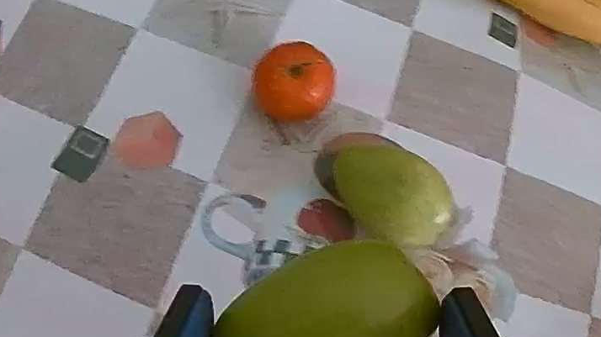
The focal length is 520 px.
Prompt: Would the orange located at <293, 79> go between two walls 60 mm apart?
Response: Yes

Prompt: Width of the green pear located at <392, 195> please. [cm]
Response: Just about 4 cm.

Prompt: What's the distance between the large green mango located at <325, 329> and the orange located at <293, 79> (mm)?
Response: About 141 mm, straight-line.

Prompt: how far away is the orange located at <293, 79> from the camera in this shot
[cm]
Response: About 23 cm from the camera.

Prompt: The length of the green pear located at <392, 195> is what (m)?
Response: About 0.05 m, I think.

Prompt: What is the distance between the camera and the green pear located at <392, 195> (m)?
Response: I'd say 0.21 m.

